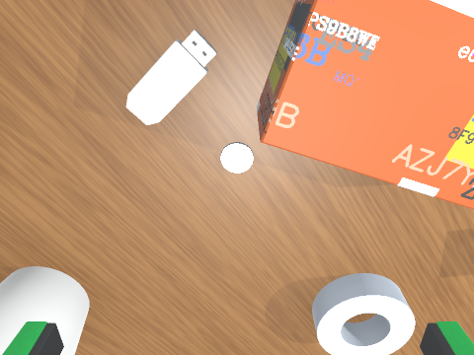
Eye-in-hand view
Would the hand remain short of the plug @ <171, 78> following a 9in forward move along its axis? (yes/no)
No.

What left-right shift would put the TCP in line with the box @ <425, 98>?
Right 2.6in.

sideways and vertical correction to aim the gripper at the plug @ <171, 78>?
Left 1.3in; up 1.9in.

